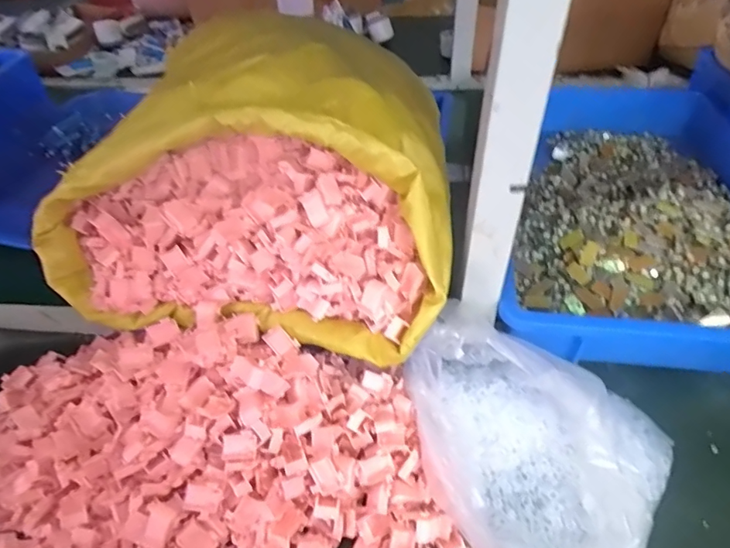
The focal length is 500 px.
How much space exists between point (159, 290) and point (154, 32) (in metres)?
1.108

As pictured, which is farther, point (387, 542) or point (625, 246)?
point (625, 246)

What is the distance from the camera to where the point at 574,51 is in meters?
1.078

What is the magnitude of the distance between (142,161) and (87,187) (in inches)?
2.32

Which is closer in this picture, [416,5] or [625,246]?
[625,246]

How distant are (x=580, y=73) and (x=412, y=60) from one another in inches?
16.10

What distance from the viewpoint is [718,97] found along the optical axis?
81.0 centimetres

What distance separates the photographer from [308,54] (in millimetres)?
553

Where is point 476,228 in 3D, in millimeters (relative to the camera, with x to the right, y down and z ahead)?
(103, -42, 459)

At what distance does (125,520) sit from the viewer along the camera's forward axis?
1.425ft

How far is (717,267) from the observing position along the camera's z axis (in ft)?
1.847

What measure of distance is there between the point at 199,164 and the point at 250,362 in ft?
0.685

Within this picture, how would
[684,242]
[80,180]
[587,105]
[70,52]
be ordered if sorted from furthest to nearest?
[70,52] → [587,105] → [684,242] → [80,180]

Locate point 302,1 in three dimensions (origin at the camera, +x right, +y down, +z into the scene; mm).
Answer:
(-145, -633, 1156)

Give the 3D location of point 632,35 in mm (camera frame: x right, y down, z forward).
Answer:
(567, -507, 1049)

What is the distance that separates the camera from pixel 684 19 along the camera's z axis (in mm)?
970

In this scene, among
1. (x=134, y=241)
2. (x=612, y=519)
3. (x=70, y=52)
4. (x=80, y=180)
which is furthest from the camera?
(x=70, y=52)

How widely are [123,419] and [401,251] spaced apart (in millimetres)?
310

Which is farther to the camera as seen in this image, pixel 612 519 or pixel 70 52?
pixel 70 52

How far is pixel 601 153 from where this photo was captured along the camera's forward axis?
2.686 ft

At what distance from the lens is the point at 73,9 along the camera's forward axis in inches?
56.14

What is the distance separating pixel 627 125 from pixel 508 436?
26.73 inches

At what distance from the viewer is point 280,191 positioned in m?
0.497
